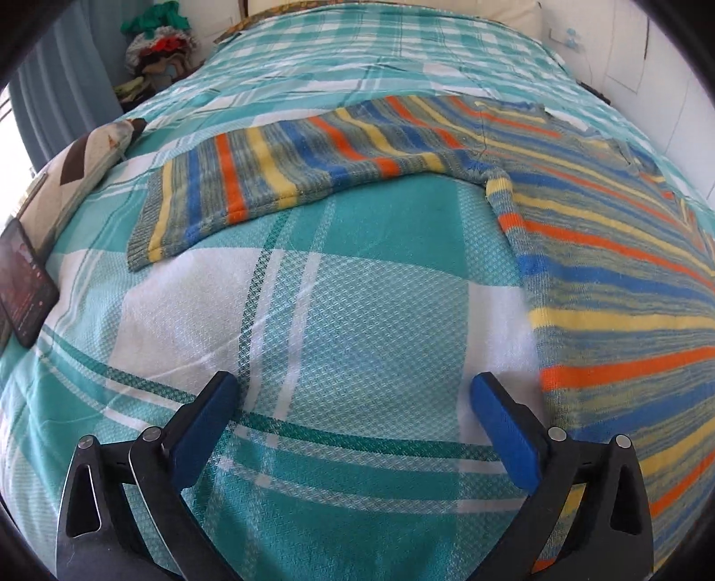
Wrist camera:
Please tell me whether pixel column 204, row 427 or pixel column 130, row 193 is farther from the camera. pixel column 130, row 193
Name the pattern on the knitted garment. Multicoloured stripes
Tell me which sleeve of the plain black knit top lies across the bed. The knit top isn't plain black; it has blue, yellow, orange and grey stripes.
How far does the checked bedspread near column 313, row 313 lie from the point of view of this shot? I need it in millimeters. 101 mm
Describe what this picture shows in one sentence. A two-fingered gripper is held over a bed with a teal and white checked cover, where a multicoloured striped knit top is spread out.
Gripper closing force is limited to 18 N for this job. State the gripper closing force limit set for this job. The closing force limit is 18 N.
